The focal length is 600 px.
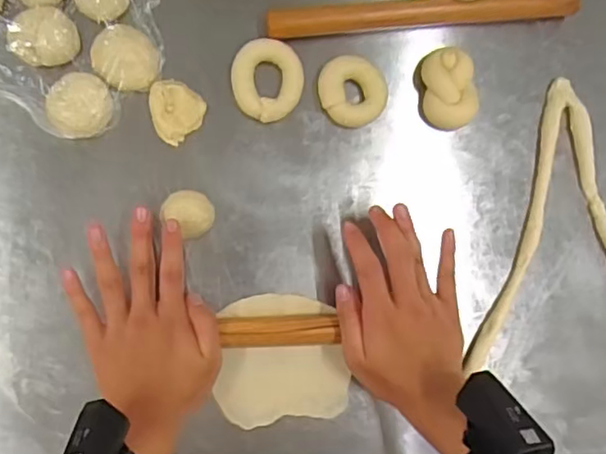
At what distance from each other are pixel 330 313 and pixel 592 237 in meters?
0.274

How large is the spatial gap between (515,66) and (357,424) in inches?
14.97

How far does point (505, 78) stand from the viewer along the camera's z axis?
60.7 centimetres

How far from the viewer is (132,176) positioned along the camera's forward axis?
1.796 feet

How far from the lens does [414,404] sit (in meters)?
0.501

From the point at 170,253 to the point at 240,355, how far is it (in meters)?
0.123

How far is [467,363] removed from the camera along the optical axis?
573mm

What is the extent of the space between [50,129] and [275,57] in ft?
0.708

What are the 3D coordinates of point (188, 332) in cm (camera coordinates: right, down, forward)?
(-9.6, 8.8, 49.6)

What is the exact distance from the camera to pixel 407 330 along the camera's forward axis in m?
0.508

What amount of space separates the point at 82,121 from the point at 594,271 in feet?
1.663

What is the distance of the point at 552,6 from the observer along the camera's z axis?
1.946 feet

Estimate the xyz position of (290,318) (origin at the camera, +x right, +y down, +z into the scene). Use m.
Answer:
(-0.011, 0.082, 0.543)

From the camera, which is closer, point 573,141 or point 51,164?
point 51,164

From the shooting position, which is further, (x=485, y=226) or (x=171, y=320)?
(x=485, y=226)

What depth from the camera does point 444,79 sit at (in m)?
0.574

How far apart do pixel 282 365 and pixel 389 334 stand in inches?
4.31

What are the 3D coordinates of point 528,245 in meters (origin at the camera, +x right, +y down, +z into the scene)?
(0.219, 0.018, 0.599)

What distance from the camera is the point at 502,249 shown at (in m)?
0.599

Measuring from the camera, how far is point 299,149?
0.566m
